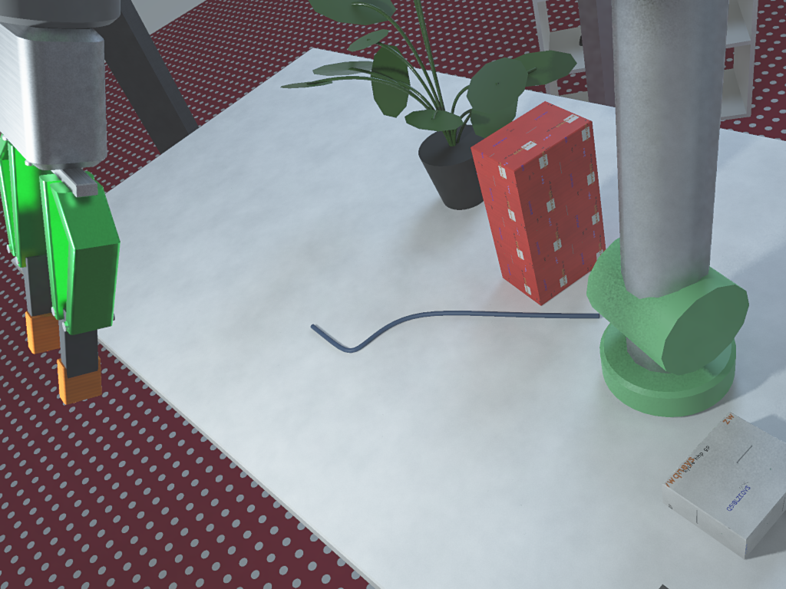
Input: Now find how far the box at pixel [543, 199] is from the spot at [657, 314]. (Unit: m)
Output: 0.176 meters
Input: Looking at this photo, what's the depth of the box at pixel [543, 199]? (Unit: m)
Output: 0.691 meters
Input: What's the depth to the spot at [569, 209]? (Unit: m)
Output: 0.719 meters
